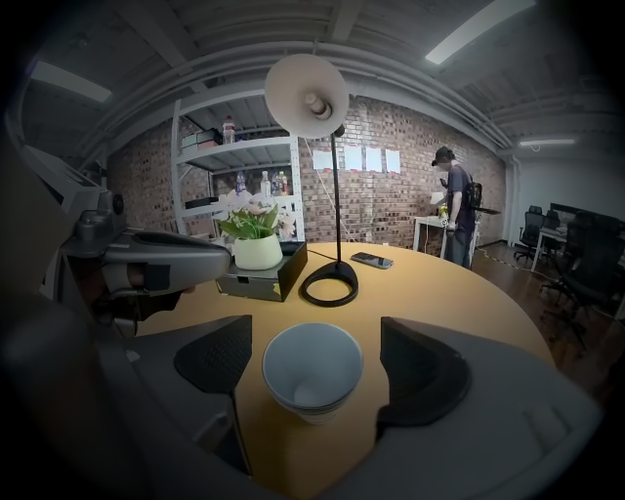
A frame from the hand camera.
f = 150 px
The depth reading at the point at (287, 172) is 4.8 ft.
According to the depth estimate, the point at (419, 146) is 5.1 ft from the camera.
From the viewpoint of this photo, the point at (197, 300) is 1.0 ft away.
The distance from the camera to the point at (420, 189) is 5.6 ft.
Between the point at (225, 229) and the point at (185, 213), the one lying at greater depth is the point at (185, 213).
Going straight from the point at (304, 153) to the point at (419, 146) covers 5.3 ft.
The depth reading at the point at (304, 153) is 4.7 ft.
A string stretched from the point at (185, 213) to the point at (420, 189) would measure 8.6 ft.
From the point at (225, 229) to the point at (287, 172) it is 4.5 ft.
